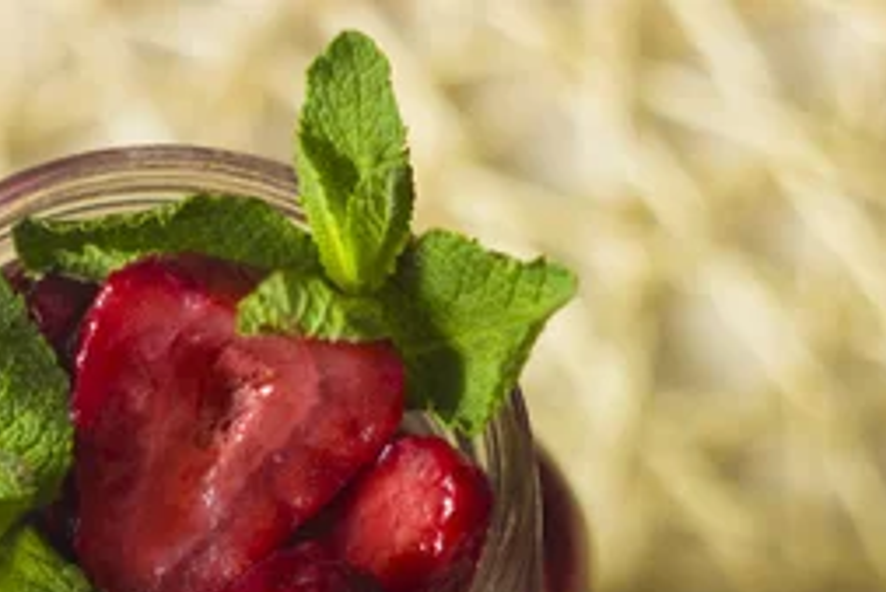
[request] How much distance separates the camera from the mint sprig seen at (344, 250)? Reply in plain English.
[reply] The mint sprig seen at (344, 250) appears at a camera distance of 0.337 m.
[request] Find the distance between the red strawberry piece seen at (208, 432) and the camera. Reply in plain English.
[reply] The depth of the red strawberry piece seen at (208, 432) is 0.341 m.
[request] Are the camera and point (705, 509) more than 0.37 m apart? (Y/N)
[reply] Y
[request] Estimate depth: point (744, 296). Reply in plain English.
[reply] The camera is separated from point (744, 296) by 0.477 m.
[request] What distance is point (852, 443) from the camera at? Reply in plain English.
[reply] The camera sees point (852, 443) at a depth of 0.470 m.
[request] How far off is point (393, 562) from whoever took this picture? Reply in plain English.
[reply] Judging by eye, point (393, 562) is 0.339 m from the camera.
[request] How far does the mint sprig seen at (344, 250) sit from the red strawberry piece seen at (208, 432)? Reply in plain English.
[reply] Measured point to point, the red strawberry piece seen at (208, 432) and the mint sprig seen at (344, 250) are 0.021 m apart.
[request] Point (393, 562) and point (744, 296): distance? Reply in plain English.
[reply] The 3D distance between point (393, 562) and point (744, 296) comes to 0.152 m.
